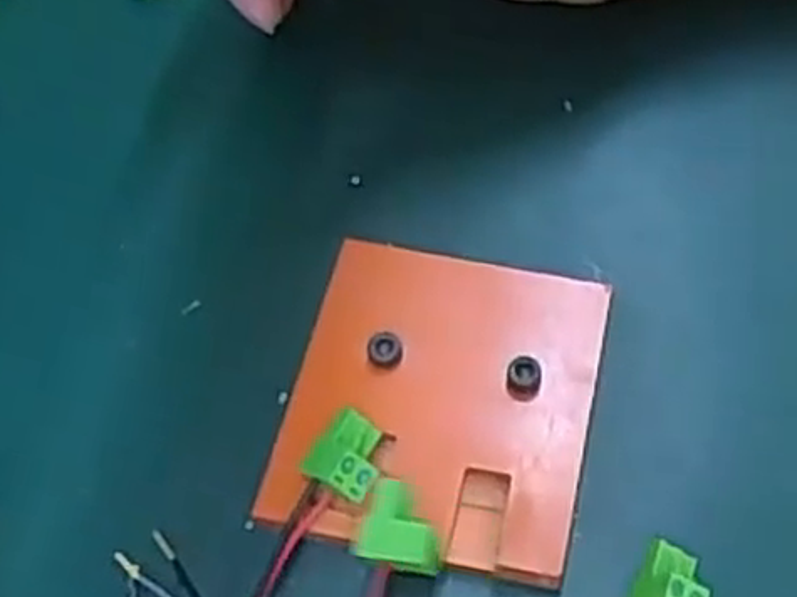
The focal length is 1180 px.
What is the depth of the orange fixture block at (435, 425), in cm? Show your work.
Edge pixels: (297, 373), (587, 442)
True size: about 7.3 cm
Size in the image = sqrt((587 - 297)^2 + (442 - 373)^2) = 298 px
Distance = focal length * true size / size in the image = 1180 * 7.3 / 298 = 28.9 cm
